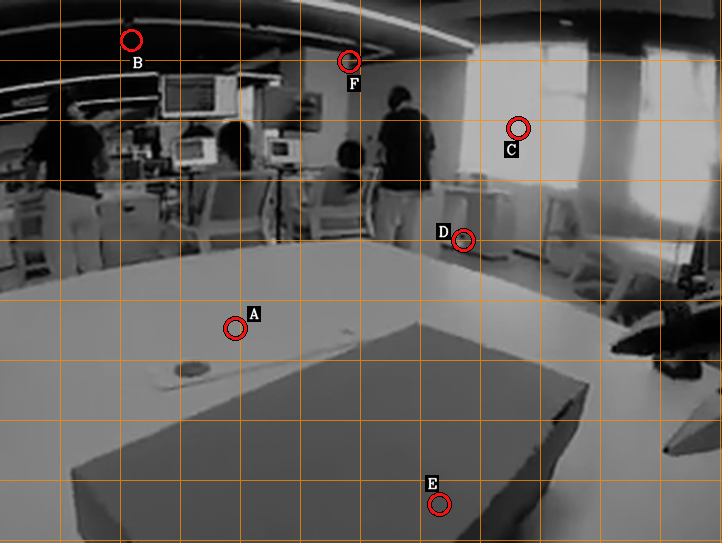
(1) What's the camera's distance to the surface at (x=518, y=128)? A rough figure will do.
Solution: Somewhere near 4.73 m.
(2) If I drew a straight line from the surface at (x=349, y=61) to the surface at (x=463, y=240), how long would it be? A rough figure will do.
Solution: Approximately 3.15 m.
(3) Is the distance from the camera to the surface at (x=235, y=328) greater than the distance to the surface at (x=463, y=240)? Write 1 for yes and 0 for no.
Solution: 0
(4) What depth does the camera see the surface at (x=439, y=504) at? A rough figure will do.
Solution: About 0.19 m from the camera.
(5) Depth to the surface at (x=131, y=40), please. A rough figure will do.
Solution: 5.00 m, roughly.
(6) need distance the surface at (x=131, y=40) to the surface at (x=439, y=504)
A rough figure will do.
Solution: Best guess: 6.29 m.
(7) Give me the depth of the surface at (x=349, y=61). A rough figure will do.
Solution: About 6.25 m from the camera.
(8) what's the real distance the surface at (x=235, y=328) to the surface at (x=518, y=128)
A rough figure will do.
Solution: My estimate is 4.74 m.
